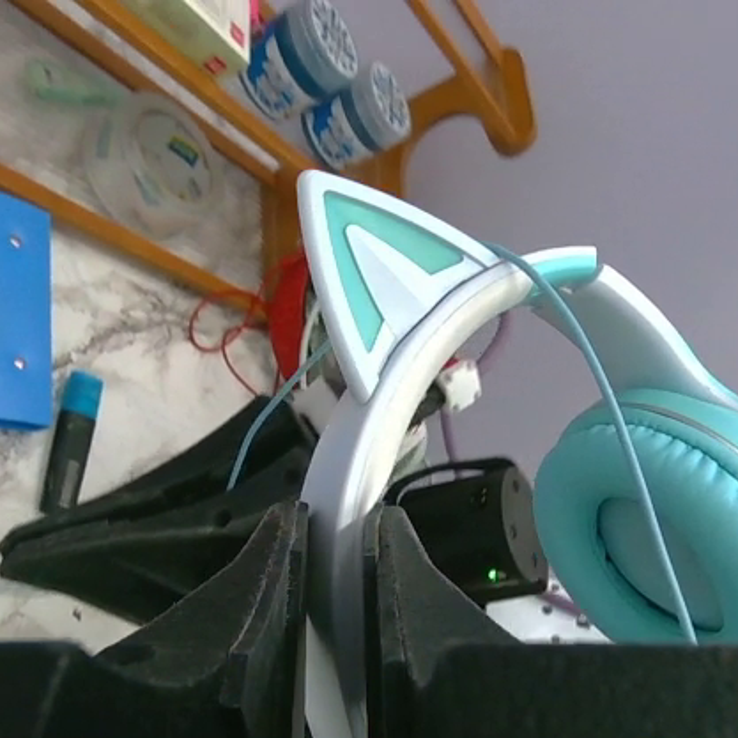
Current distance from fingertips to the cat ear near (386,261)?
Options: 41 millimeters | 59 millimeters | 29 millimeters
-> 59 millimeters
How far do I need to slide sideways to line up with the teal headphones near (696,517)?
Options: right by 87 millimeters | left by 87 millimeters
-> right by 87 millimeters
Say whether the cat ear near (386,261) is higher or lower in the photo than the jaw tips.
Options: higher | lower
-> higher
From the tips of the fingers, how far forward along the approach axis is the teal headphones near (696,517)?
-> 13 millimeters
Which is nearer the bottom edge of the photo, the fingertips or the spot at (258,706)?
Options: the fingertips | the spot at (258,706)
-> the spot at (258,706)
